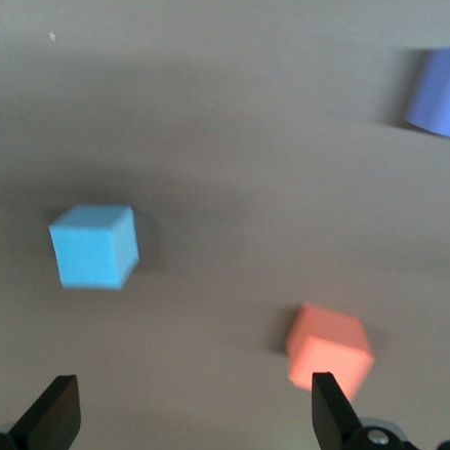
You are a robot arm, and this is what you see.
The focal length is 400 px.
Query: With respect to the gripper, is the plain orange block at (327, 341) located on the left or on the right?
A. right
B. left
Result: A.
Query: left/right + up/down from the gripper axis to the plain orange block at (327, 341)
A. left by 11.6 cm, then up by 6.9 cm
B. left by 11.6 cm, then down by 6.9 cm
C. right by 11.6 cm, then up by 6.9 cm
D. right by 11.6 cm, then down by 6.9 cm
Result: D.
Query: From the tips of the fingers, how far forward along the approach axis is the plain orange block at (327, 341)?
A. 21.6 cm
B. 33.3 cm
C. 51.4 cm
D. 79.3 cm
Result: A.
